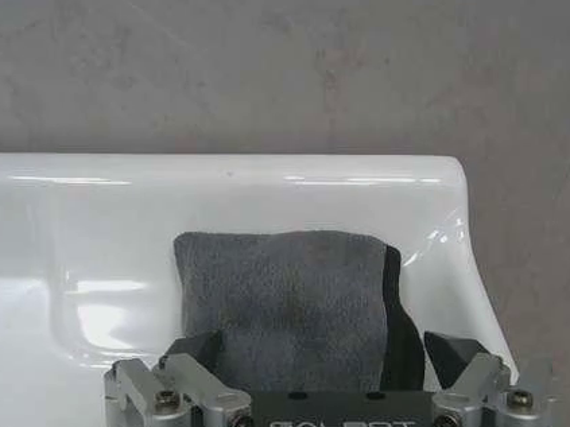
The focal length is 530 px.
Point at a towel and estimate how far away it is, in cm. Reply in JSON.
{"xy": [285, 294], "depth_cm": 22.4}
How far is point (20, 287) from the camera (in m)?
0.284
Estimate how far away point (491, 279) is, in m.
0.386
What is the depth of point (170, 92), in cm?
26.2
